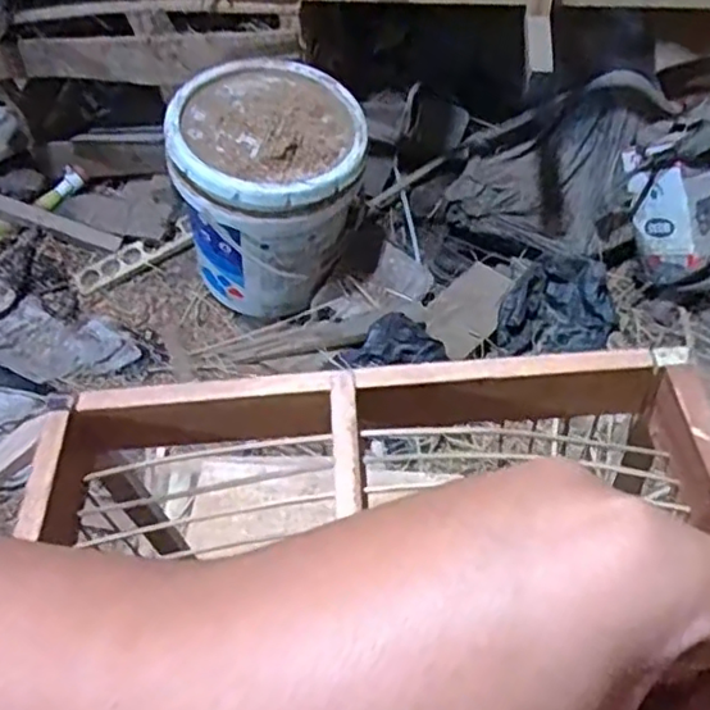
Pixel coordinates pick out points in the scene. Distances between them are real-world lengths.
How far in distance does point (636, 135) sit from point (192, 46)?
783 mm

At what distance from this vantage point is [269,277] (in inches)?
47.57

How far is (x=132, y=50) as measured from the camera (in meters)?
1.227

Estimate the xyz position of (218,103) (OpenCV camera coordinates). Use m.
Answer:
(-0.214, -0.394, 1.129)

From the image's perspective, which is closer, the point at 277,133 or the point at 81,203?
the point at 277,133

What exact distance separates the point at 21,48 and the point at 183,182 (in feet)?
1.632

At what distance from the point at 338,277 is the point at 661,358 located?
1034mm

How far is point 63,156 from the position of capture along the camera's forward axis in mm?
1471

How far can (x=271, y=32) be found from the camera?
115.7cm

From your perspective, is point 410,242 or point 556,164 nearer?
point 556,164

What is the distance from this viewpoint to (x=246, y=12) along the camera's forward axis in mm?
1156

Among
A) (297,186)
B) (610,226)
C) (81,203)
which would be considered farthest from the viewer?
(81,203)

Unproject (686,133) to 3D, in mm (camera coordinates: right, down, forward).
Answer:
(538, -359, 1171)

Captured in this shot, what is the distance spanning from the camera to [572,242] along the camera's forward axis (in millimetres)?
1297

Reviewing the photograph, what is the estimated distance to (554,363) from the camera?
24.6cm

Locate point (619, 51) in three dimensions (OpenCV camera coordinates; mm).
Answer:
(516, -590, 1405)

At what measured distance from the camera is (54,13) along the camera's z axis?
1291 mm

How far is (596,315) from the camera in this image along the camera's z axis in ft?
3.906

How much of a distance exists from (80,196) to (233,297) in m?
0.459

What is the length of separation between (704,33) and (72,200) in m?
1.271

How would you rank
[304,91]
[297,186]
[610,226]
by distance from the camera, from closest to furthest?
[297,186] → [304,91] → [610,226]

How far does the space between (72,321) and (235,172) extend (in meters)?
0.449

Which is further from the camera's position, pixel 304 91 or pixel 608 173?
pixel 608 173
